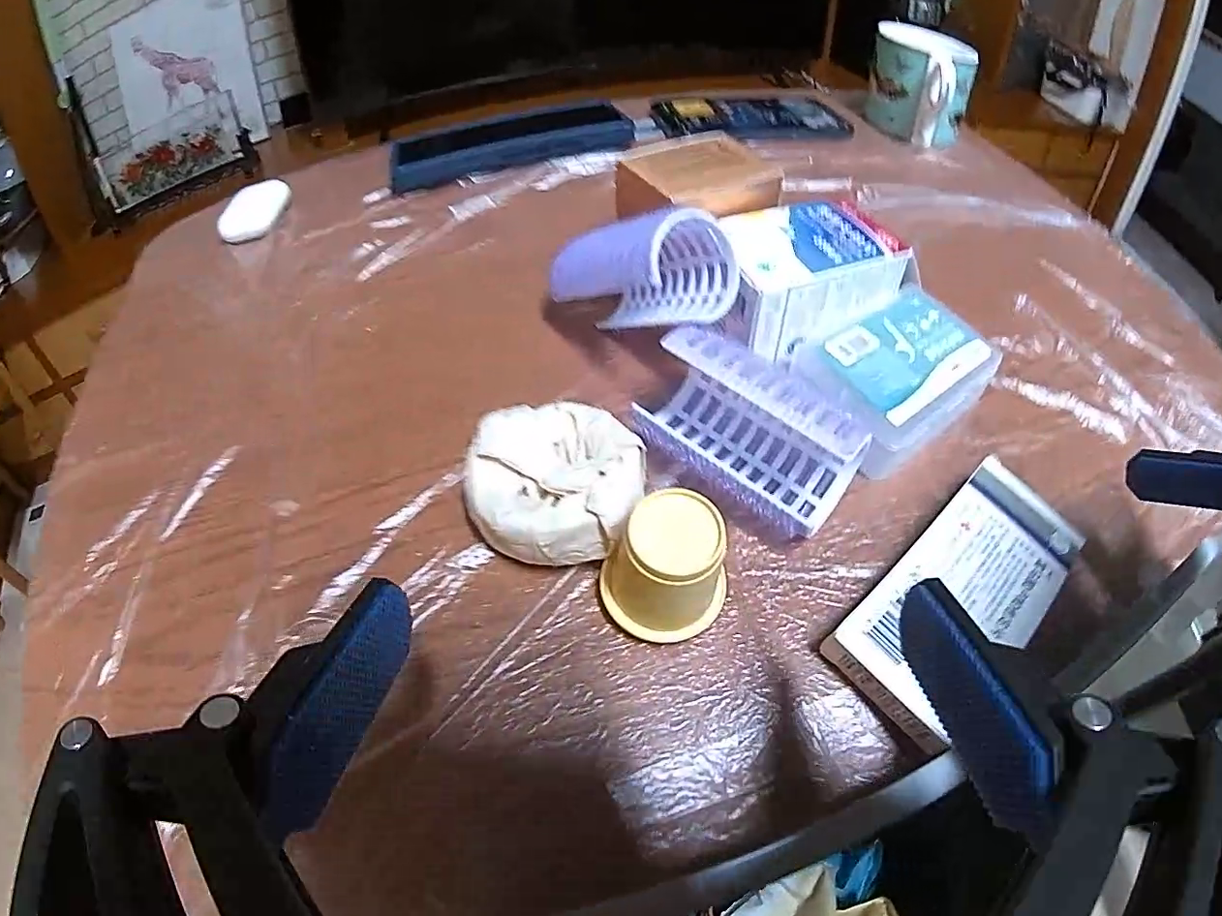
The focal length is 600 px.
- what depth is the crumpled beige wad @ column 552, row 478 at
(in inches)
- 6.7 in
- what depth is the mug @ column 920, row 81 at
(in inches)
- 14.0 in
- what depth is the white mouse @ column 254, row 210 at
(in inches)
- 11.9 in
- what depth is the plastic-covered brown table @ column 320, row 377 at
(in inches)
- 9.0 in
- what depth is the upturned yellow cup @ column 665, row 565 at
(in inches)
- 5.5 in
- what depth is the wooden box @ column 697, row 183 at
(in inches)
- 8.6 in
